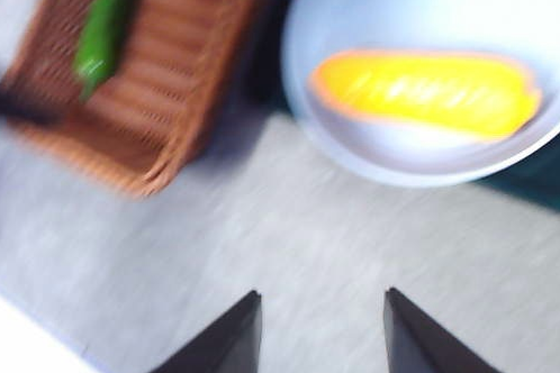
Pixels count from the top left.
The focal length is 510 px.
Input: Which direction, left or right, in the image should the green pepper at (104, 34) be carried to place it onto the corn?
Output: Right.
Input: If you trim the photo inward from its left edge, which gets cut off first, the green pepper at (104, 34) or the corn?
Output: The green pepper.
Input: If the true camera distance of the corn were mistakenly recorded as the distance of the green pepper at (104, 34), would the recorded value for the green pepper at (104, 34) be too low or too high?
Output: Too low.
